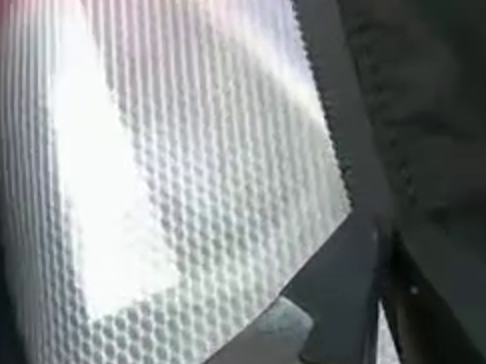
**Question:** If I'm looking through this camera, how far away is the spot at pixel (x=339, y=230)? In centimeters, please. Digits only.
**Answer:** 9.7

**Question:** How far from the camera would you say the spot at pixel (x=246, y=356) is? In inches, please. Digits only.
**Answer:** 2.5

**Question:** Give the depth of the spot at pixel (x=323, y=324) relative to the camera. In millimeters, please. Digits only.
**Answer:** 68

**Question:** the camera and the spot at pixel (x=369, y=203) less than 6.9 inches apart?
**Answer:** Yep.

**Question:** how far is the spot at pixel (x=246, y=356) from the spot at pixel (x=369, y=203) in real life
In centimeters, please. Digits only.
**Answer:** 4.4

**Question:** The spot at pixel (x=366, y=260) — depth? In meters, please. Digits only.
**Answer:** 0.085

